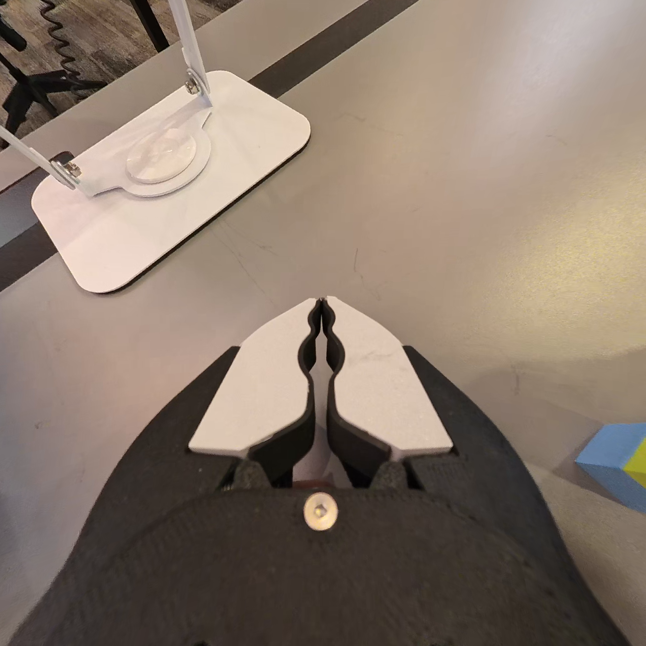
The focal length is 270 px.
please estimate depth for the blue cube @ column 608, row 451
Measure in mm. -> Roughly 118 millimetres.
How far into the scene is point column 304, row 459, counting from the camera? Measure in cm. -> It's 14.5 centimetres away.
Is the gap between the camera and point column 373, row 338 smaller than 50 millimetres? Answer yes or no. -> No.
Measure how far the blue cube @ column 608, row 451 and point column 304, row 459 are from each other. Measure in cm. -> The distance is about 13.8 centimetres.
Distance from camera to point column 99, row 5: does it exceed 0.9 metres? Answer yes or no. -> Yes.
